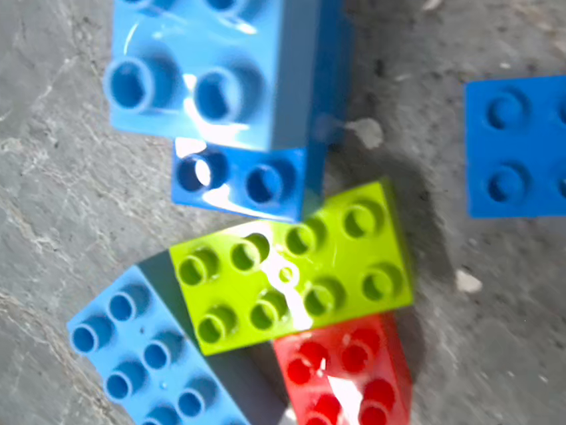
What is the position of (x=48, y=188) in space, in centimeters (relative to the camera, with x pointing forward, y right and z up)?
(17.1, -7.6, 0.8)

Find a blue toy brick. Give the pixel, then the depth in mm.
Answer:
(245,182), 99 mm

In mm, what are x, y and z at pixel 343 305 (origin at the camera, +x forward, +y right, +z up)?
(121, 17, -23)

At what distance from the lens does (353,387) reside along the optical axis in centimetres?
12.5

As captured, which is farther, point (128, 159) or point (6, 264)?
point (6, 264)

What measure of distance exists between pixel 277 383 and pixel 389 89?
0.311ft

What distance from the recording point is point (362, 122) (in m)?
0.130

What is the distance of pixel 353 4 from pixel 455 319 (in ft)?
0.302

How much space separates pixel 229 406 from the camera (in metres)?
0.138

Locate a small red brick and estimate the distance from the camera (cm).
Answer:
(346, 382), 12.5 cm

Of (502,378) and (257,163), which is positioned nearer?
(257,163)

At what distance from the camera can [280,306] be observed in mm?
125

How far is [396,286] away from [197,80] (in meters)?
0.068

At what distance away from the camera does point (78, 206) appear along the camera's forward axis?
0.169 metres

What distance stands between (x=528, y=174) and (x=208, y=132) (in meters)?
0.073

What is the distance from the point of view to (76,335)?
0.484 ft

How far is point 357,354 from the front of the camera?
0.123m

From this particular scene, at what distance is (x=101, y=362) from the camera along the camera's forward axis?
0.151 meters

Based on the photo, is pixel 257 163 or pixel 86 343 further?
pixel 86 343

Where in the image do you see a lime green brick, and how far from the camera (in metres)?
(293,266), 0.123 metres
